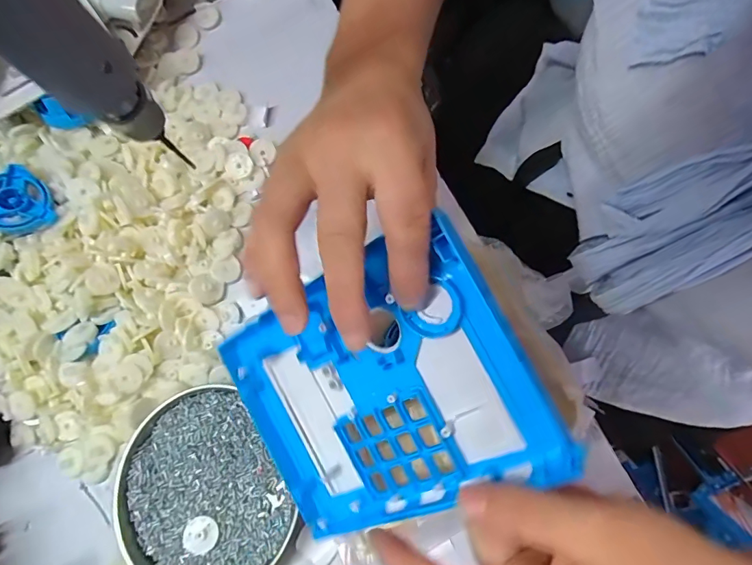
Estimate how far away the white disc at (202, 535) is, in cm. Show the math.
Opposite edges: (200, 515), (200, 555)
True size ≈ 2.8 cm
Apparent size = 555 − 515 = 40 px
Focal length ≈ 430 px
Depth = focal length × true size ÷ apparent size = 430 × 2.8 ÷ 40 = 30.1 cm
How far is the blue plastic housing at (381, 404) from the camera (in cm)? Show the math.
Opposite edges: (433, 215), (582, 476)
True size ≈ 16.1 cm
Apparent size = √((582 − 433)² + (476 − 215)²) = 301 px
Depth = focal length × true size ÷ apparent size = 430 × 16.1 ÷ 301 = 23.0 cm
